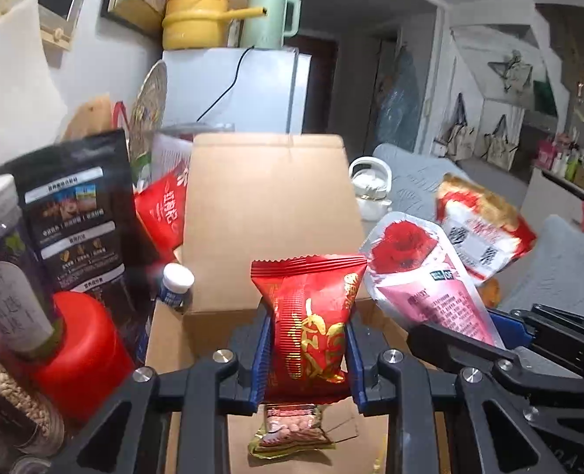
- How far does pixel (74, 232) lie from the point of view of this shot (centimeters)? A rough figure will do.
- It's roughly 19 centimeters from the lens.
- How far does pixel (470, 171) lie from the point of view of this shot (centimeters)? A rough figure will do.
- It's roughly 191 centimeters from the lens.
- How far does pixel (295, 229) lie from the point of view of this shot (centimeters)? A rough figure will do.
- It's roughly 33 centimeters from the lens.
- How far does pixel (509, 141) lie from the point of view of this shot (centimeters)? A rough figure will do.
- It's roughly 175 centimeters from the lens.
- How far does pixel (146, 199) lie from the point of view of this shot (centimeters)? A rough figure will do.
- It's roughly 40 centimeters from the lens.
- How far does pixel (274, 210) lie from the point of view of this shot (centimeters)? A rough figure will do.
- It's roughly 33 centimeters from the lens.
